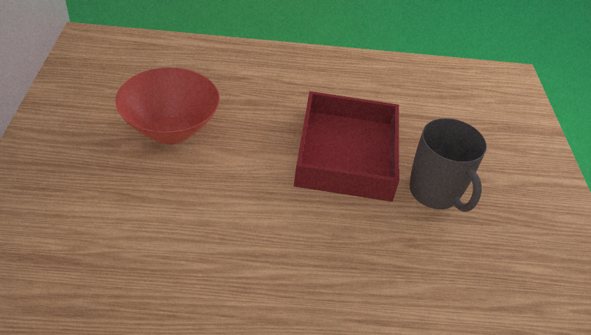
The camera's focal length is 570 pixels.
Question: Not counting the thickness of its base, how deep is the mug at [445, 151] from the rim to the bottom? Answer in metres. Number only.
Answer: 0.089

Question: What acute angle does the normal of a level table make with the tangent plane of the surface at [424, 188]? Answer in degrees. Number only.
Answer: 5

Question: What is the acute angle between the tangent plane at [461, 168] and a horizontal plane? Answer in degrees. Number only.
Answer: 90

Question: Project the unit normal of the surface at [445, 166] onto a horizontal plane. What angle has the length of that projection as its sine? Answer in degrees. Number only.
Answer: 90

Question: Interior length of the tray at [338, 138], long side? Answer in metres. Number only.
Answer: 0.143

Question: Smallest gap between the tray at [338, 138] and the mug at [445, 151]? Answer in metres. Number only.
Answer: 0.018

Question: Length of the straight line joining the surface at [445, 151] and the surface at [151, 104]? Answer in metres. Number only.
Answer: 0.409

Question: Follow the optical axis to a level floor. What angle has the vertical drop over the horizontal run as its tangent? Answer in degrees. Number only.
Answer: 45

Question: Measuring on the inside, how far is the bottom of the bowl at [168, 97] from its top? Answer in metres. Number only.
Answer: 0.057

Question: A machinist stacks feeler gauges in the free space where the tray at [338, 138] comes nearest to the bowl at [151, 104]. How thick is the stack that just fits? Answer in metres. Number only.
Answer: 0.116

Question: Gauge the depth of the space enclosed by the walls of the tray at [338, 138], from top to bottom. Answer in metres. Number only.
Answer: 0.034

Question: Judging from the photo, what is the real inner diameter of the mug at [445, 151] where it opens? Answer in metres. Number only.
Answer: 0.077

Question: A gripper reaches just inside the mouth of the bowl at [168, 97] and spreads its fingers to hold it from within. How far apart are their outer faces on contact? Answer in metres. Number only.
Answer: 0.132

